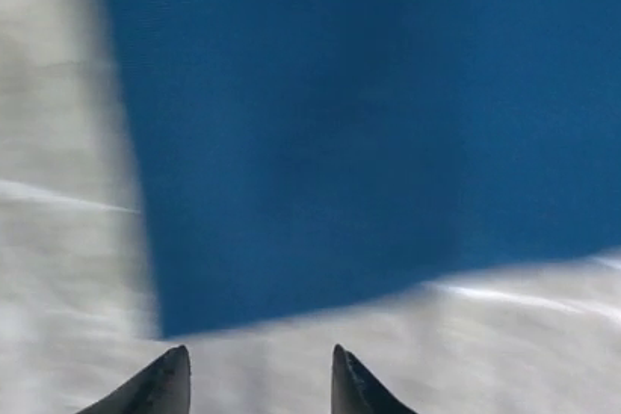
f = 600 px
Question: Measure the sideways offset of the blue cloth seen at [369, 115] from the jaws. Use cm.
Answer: 3.3 right

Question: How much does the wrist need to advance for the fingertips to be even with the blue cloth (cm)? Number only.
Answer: 8.1

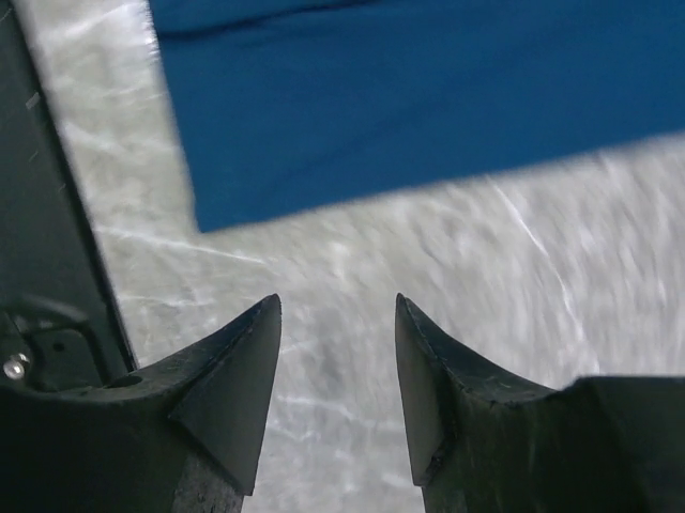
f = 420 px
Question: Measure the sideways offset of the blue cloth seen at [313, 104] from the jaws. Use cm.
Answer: 1.6 left

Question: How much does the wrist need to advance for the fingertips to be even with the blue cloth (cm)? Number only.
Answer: 12.0

